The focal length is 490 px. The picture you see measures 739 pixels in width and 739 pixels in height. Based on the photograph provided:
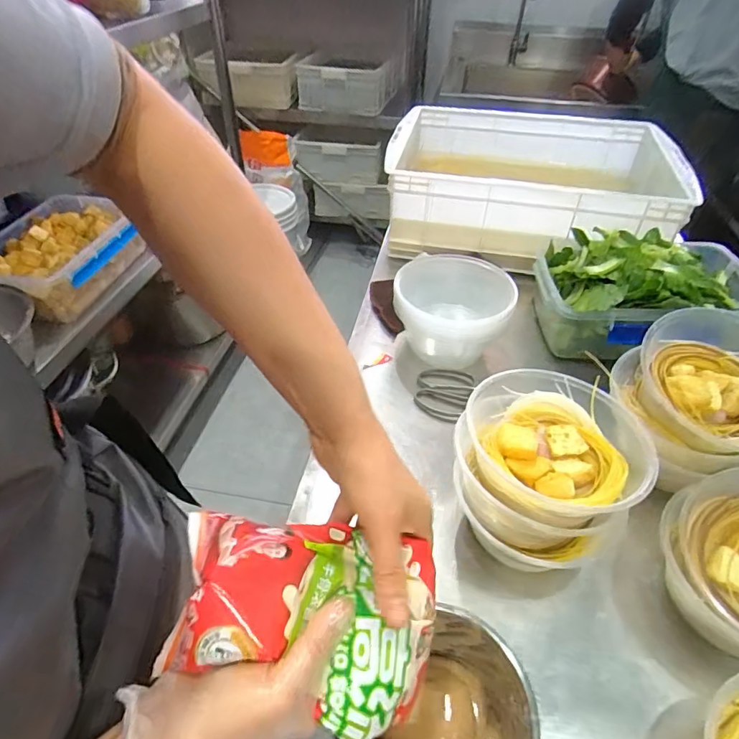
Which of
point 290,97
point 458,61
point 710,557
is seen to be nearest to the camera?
point 710,557

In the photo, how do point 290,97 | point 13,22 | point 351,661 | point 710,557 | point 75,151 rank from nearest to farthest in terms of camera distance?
point 13,22, point 75,151, point 351,661, point 710,557, point 290,97

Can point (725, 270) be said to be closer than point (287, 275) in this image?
No

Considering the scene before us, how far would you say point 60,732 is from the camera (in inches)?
8.53

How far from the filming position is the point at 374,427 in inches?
11.45

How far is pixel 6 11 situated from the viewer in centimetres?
19.8

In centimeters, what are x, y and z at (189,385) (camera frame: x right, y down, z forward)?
(-60.7, 5.4, 165.2)

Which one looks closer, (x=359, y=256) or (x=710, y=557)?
(x=710, y=557)

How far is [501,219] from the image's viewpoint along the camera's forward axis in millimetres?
866

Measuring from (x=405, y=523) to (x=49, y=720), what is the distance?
192 millimetres

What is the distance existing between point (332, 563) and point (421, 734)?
0.18m

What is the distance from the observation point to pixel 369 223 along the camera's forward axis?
2.35 m

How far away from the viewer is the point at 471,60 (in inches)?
93.17

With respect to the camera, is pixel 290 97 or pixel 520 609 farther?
pixel 290 97

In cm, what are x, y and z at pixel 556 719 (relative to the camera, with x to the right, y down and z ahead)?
(16.0, 30.0, 42.1)

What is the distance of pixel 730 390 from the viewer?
0.52 meters

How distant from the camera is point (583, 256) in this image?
74.7cm

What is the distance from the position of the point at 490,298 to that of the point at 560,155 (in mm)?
591

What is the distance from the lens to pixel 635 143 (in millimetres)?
1055

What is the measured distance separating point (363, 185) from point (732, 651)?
2.08 metres

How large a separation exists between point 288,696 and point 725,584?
0.39m

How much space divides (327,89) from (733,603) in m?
2.15

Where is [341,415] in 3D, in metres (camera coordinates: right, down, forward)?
(-0.016, 0.027, 0.287)
